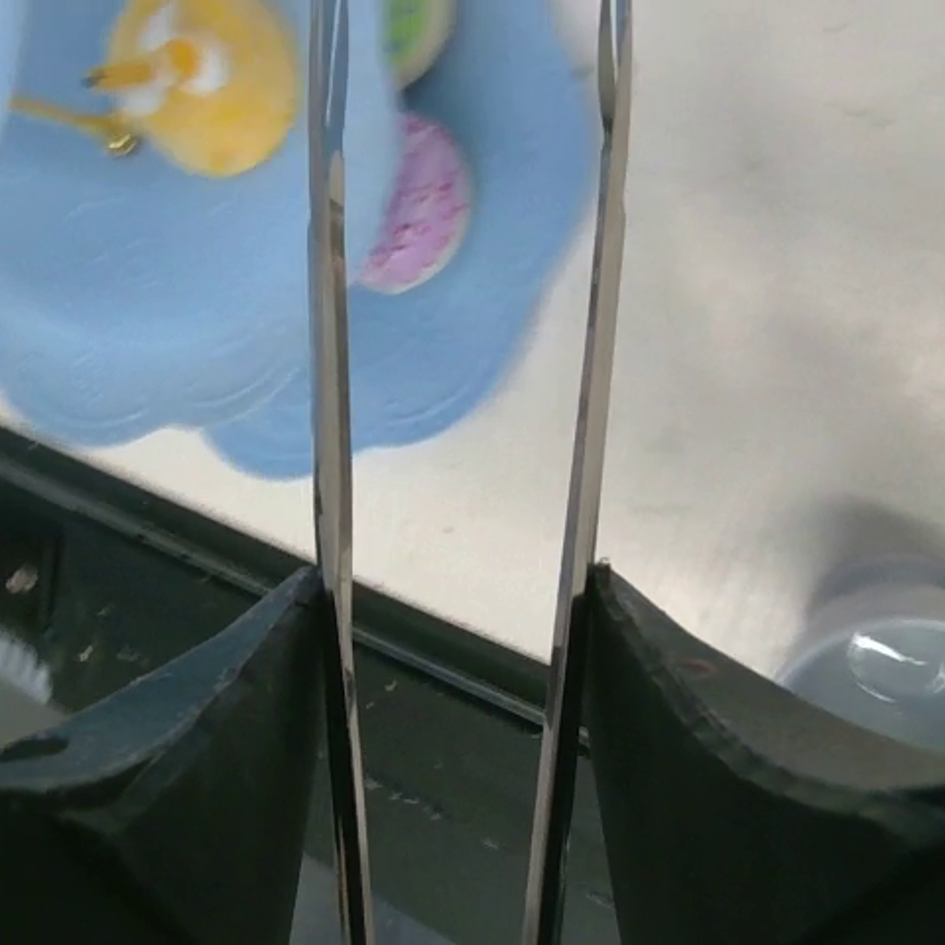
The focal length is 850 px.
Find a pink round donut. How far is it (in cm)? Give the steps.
Position in the image: (428, 215)
Edges: (403, 290), (446, 130)
Size in pixels = √((446 − 403)² + (290 − 130)²) = 166 px
True size ≈ 6.1 cm
Depth = focal length × true size / size in pixels = 850 × 6.1 / 166 = 31.2 cm
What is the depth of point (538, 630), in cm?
36.7
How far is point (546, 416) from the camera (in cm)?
34.5
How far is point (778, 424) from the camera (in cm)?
31.0
